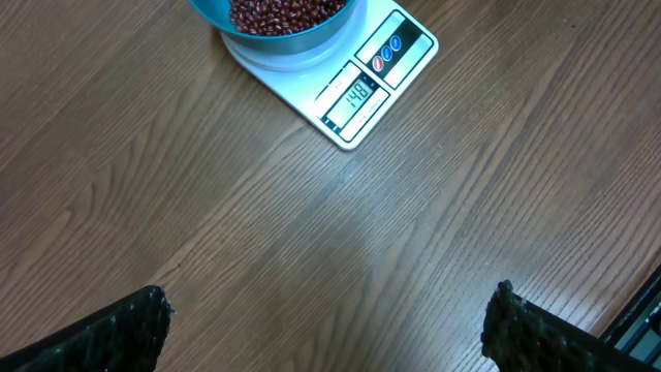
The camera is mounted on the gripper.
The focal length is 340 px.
The direct distance between the surface at (399,354) and the surface at (584,95) works out to 0.329 meters.
From the lens, the surface at (448,310) is about 0.331 meters away.
The distance between the lens and the surface at (399,354) is 0.328 meters.
The z-distance from the camera to the surface at (344,210) is 0.346 meters.
By my estimate, the surface at (37,93) is 0.376 meters from the camera.
